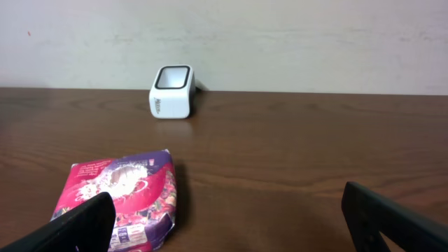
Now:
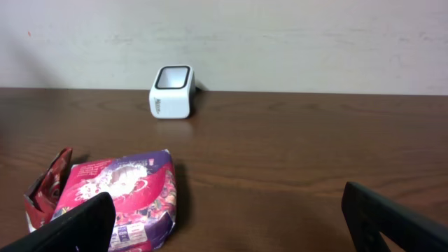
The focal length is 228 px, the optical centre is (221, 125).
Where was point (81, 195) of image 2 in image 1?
[81, 196]
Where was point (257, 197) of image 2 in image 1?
[257, 197]
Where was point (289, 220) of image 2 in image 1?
[289, 221]
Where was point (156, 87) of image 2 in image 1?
[156, 87]
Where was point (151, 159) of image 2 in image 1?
[151, 160]
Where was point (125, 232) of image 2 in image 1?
[125, 233]
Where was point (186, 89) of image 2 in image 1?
[186, 89]
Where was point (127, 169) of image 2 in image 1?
[127, 169]
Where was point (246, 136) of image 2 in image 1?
[246, 136]
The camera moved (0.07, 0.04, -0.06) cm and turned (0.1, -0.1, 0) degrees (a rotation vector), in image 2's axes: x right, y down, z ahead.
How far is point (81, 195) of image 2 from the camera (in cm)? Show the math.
Match in image 1: (81, 196)
Lens distortion: small
Without the rotation = (81, 196) rotated by (-0.1, 0.1, 0) degrees = (81, 196)
Disparity in y = 196 - 195 = 1 px, too small to triangulate
Depth ≈ 24.6 cm
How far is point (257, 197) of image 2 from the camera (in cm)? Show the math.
Match in image 1: (257, 197)
Lens distortion: small
Without the rotation = (257, 197) rotated by (-0.1, 0.1, 0) degrees = (257, 197)
Disparity in x = 257 - 257 = 0 px, too small to triangulate
Depth ≈ 30.5 cm
